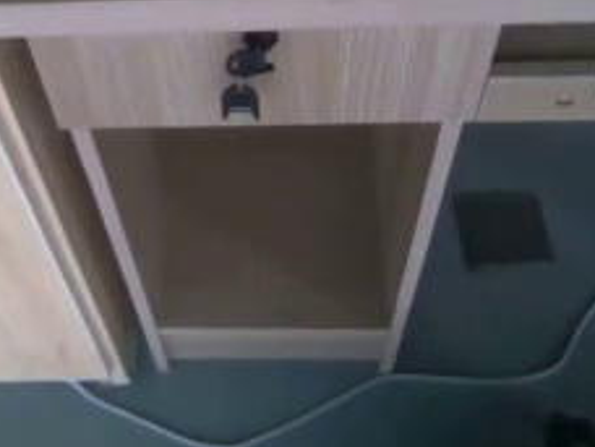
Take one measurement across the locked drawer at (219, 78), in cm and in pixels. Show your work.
Real size ~ 28.2 cm
Opposite edges: (46, 82), (487, 73)
Size in the image = sqrt((487 - 46)**2 + (82 - 73)**2) = 441 px
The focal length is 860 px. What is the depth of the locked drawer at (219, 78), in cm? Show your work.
Depth = focal length * real size / size in the image = 860 * 28.2 / 441 = 55.0 cm
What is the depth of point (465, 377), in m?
1.03
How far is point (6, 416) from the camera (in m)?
1.05
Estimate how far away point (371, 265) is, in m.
0.99
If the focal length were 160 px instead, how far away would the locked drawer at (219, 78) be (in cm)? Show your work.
Depth = focal length * real size / size in the image = 160 * 28.2 / 441 = 10.2 cm
